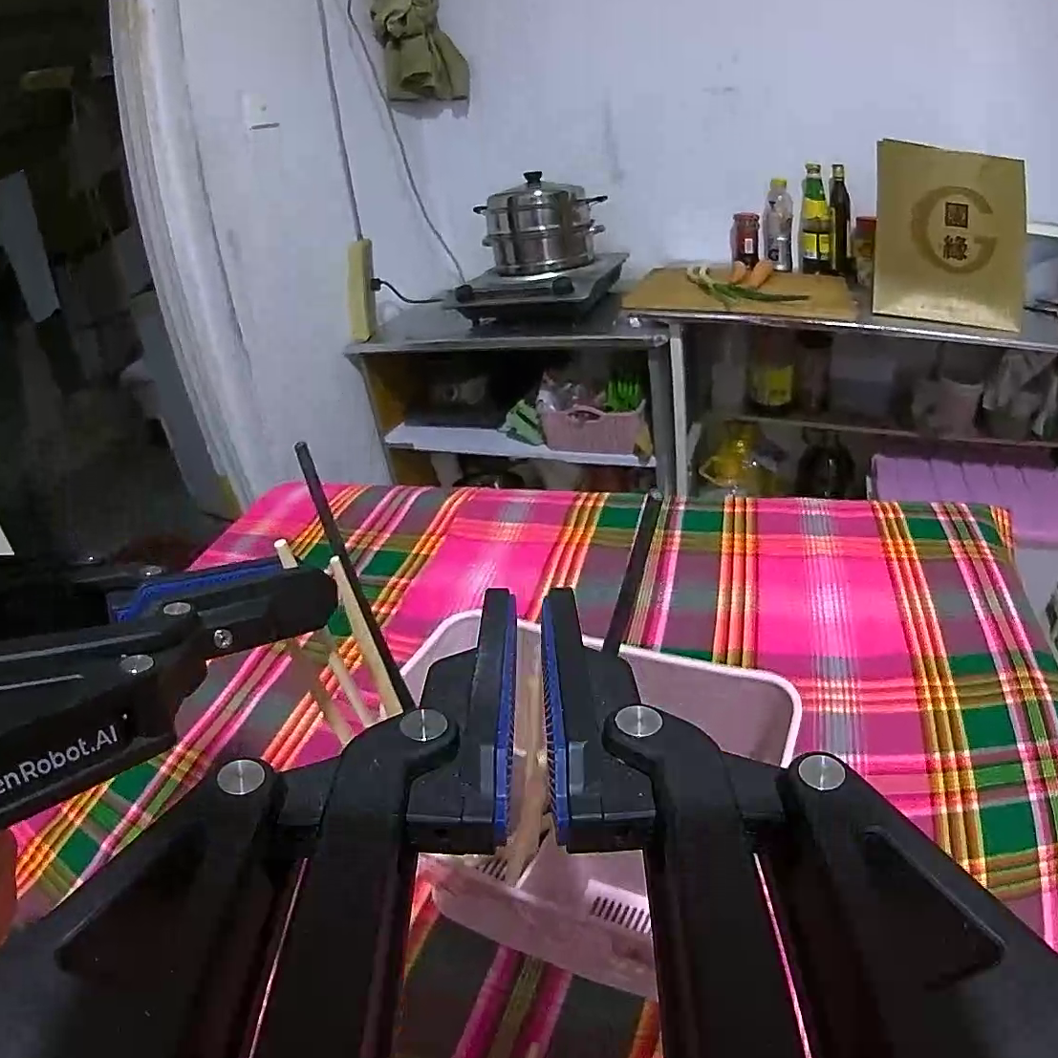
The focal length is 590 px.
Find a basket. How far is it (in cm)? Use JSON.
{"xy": [582, 428], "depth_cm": 120.5}
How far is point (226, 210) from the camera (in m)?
0.975
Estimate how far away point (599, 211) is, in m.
1.407
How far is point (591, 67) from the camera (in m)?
1.229
